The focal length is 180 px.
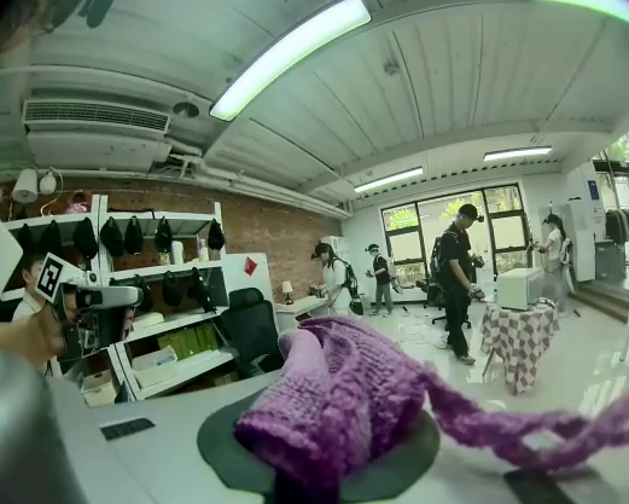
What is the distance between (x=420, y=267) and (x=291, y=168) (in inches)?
159.40

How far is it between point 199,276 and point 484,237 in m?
5.488

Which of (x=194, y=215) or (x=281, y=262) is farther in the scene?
(x=281, y=262)

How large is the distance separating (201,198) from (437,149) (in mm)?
3556

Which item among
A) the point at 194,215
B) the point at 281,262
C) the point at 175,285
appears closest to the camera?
the point at 175,285

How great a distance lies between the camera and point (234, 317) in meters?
1.590

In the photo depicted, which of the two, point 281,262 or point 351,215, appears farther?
point 351,215

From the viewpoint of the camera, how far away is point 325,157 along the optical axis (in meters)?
2.942

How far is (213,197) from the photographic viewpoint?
249.7cm

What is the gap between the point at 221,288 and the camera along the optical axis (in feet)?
5.662

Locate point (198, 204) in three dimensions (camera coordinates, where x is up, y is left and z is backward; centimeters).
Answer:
(68.2, 158.3, -230.2)

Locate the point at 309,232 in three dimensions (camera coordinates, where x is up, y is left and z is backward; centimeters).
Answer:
(44.9, 11.2, -425.5)

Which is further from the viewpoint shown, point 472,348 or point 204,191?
point 204,191

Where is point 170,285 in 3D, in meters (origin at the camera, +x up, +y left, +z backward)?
(-0.233, 1.141, -1.230)

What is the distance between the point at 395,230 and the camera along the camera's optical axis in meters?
4.964

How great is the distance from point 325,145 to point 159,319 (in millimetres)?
2934

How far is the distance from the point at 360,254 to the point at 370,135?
136.02 inches

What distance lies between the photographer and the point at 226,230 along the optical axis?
2589mm

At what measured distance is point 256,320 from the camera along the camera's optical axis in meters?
1.734

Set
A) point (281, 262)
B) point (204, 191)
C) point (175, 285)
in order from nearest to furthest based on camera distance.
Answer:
point (175, 285) < point (204, 191) < point (281, 262)

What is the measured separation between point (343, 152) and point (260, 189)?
1450 mm

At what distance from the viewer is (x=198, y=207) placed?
2.293m

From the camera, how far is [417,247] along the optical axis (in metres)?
4.647
